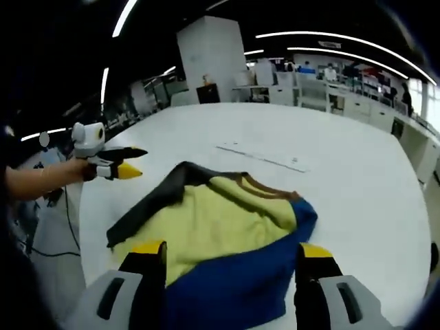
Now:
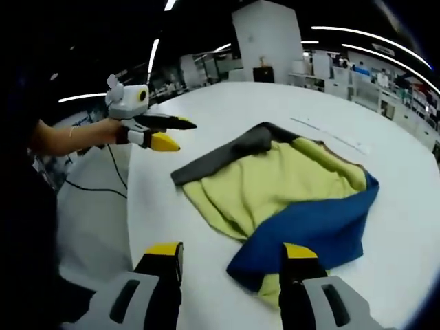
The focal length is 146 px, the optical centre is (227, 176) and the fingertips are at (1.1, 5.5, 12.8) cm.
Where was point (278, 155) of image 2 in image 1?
[193, 202]
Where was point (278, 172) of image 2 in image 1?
[190, 224]
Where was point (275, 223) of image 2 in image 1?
[180, 288]
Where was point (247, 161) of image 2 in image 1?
[164, 213]
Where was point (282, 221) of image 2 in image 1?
[188, 284]
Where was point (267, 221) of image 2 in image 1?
[171, 285]
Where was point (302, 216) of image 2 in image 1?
[211, 277]
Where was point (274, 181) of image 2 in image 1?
[185, 236]
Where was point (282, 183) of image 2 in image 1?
[192, 238]
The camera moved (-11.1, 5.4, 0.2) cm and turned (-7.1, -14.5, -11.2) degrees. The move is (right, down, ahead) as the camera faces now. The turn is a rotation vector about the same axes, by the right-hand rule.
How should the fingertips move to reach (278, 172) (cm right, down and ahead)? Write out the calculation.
Same point in image 1: (190, 224)
Lens distortion: too large to triangulate
Estimated depth ≈ 26.1 cm
Right of the camera ≈ 9.5 cm
Down from the camera ≈ -0.6 cm
From the fingertips = (right, down, depth) - fingertips = (9.5, -0.6, 26.1) - (1.1, 5.5, 12.8) = (8.4, -6.1, 13.3) cm
Between the fingers? no
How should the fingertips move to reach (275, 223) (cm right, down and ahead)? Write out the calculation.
Same point in image 1: (180, 288)
Lens distortion: too large to triangulate
Estimated depth ≈ 16.8 cm
Right of the camera ≈ 5.9 cm
Down from the camera ≈ 5.9 cm
From the fingertips = (right, down, depth) - fingertips = (5.9, 5.9, 16.8) - (1.1, 5.5, 12.8) = (4.8, 0.4, 4.0) cm
Between the fingers? no
